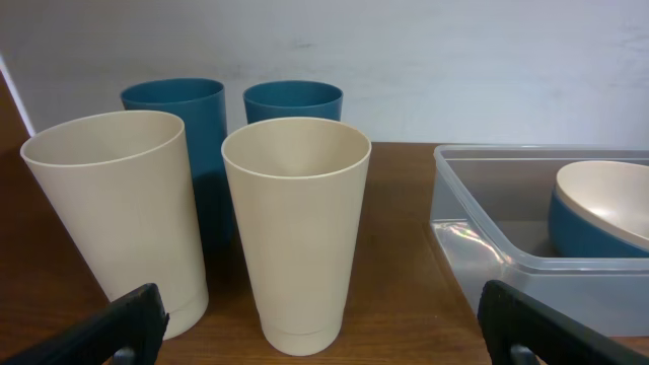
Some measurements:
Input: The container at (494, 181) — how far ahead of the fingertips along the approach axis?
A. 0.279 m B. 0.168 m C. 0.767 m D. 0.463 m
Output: A
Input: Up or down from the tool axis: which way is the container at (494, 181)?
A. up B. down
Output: B
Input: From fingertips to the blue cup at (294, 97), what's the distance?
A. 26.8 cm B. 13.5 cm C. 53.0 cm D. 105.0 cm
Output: A
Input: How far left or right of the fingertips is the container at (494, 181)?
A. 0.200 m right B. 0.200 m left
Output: A
